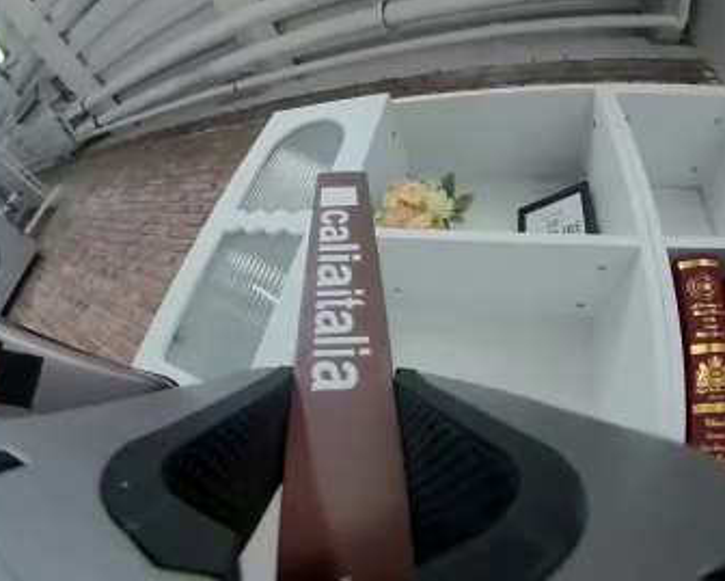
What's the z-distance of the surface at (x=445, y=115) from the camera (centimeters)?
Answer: around 56.1 centimeters
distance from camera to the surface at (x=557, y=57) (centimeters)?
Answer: around 88.3 centimeters
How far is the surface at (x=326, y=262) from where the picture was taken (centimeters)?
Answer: around 12.9 centimeters
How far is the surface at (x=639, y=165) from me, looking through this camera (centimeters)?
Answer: around 34.4 centimeters
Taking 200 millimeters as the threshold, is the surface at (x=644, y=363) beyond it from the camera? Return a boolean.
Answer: true
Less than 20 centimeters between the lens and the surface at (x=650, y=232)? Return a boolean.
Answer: false
